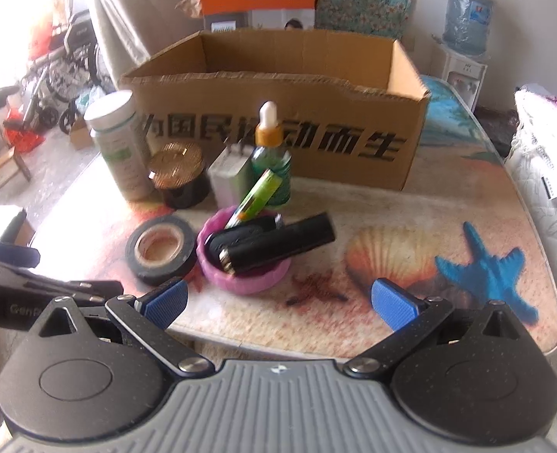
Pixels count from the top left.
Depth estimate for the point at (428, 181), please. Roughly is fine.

~300 millimeters

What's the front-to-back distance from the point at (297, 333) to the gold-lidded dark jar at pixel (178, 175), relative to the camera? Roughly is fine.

~55 millimeters

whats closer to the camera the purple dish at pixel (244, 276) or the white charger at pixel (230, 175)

the purple dish

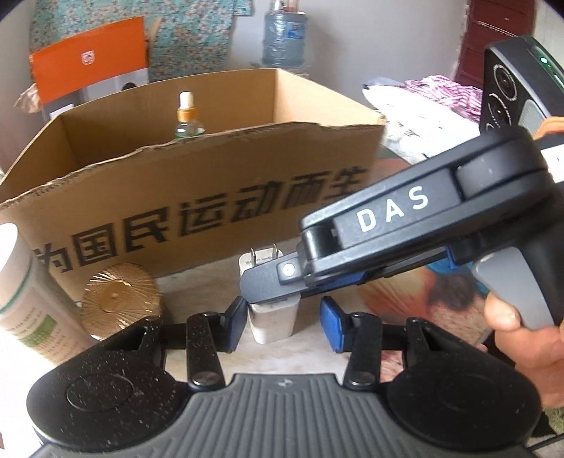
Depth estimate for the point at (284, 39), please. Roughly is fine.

~1192 millimeters

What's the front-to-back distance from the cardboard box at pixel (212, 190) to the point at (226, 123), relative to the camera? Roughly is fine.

~182 millimeters

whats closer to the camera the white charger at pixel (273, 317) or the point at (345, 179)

the white charger at pixel (273, 317)

